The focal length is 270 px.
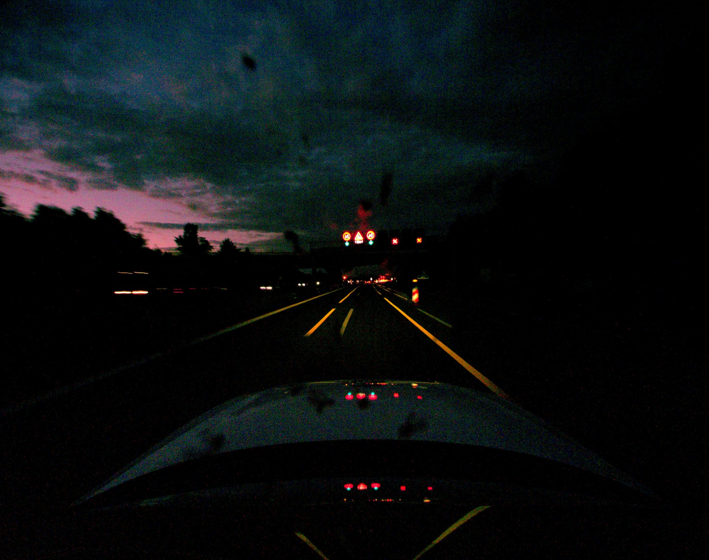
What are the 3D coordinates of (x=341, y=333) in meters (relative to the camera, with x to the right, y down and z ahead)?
(-0.52, 1.58, 7.68)

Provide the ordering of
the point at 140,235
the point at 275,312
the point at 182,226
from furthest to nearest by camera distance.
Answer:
the point at 182,226, the point at 140,235, the point at 275,312

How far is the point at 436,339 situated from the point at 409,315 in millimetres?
4617

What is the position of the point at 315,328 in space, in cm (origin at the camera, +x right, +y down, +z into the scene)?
(-142, 160, 859)

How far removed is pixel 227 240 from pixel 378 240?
55.7m

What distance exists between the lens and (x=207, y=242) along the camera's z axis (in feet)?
233

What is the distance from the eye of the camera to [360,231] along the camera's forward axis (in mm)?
39762

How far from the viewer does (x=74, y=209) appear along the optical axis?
39.8m

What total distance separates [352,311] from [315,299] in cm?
916

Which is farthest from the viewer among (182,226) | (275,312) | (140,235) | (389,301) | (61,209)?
(182,226)

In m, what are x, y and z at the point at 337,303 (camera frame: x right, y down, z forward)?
(-1.52, 1.67, 18.28)

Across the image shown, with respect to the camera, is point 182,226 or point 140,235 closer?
point 140,235

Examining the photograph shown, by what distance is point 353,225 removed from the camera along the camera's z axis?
130 feet

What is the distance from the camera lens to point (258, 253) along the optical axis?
192 ft

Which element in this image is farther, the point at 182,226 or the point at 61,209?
the point at 182,226

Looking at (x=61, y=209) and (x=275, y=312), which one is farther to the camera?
(x=61, y=209)

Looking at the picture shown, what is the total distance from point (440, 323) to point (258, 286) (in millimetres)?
67778

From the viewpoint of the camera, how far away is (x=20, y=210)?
100 feet

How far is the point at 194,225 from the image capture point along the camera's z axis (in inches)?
2797

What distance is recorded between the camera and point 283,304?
17364 millimetres

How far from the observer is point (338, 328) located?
8.53 meters

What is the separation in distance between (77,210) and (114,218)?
4.25m

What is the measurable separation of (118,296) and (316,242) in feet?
82.5
